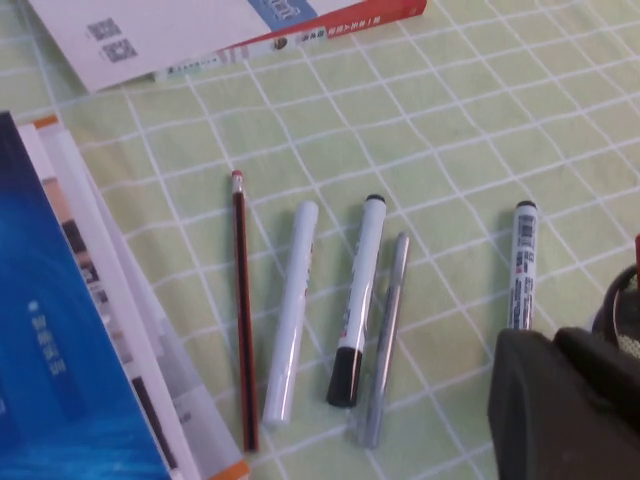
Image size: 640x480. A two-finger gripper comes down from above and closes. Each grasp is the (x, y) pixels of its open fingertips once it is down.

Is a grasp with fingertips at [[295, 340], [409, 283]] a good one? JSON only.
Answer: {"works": false, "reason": "blocked"}

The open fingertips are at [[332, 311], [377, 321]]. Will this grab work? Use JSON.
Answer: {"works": true}

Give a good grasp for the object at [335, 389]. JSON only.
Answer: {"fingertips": [[330, 288], [388, 302]]}

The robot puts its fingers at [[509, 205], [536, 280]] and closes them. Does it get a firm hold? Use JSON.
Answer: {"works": false, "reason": "slips"}

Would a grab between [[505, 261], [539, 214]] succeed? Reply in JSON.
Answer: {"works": false, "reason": "slips"}

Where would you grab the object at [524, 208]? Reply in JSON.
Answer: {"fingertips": [[495, 233], [549, 244]]}

